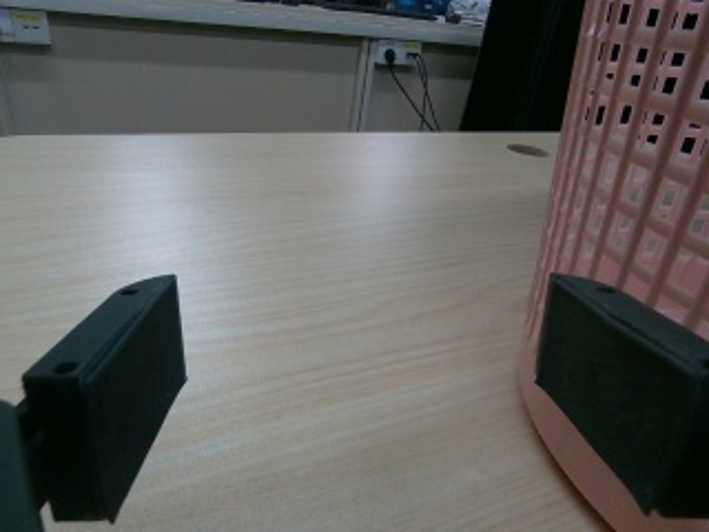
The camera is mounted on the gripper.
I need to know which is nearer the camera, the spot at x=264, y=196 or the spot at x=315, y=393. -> The spot at x=315, y=393
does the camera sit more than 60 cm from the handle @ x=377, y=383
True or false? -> Handle not found
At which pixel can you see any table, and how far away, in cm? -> x=298, y=247, 30.1 cm
